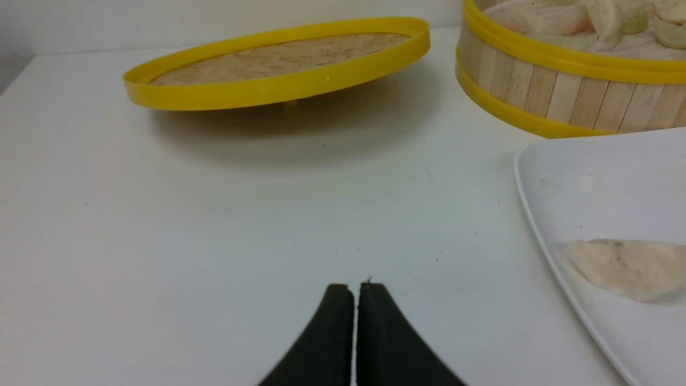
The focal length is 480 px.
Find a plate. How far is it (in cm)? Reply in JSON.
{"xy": [296, 57], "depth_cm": 50.0}
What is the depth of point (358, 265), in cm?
30.1
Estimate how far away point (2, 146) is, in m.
0.41
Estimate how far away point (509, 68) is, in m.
0.39
